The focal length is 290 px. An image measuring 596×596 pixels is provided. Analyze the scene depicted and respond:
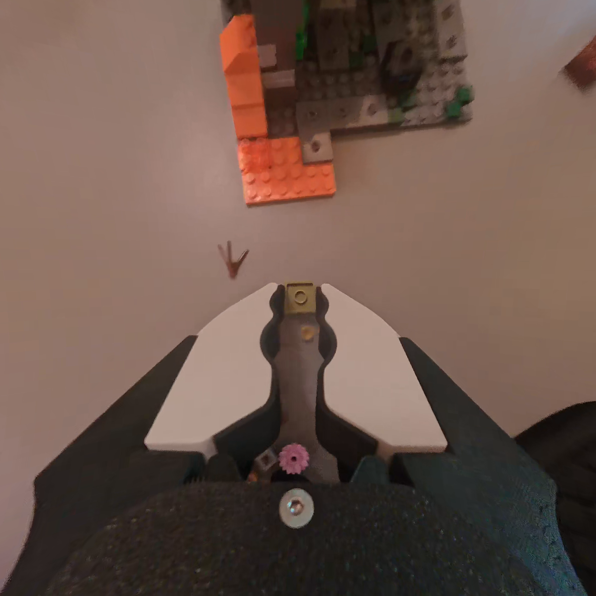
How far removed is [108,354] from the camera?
151 millimetres

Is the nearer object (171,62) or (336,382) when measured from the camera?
(336,382)

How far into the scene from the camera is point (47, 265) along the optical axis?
15.3 cm

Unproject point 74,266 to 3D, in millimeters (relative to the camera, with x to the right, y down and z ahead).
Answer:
(-116, -16, 154)

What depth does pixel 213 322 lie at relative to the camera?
10.0 centimetres

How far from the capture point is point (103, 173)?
0.518 feet

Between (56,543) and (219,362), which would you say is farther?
(219,362)

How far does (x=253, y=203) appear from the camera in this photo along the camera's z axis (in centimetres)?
15.7

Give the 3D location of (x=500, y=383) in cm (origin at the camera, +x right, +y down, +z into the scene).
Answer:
(11.1, 4.7, 15.4)

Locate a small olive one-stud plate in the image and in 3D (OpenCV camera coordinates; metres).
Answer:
(299, 297), at (0.001, 0.000, 0.146)

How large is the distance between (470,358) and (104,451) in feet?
0.543

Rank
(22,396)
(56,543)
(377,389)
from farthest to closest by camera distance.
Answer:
1. (22,396)
2. (377,389)
3. (56,543)

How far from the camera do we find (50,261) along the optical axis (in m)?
0.154

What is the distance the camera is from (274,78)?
141 mm

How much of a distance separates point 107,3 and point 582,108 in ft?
0.885

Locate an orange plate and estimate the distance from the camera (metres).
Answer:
[288,173], 0.157 metres

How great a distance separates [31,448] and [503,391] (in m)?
0.248

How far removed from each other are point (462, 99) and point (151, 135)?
0.553 feet

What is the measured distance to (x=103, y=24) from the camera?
164mm
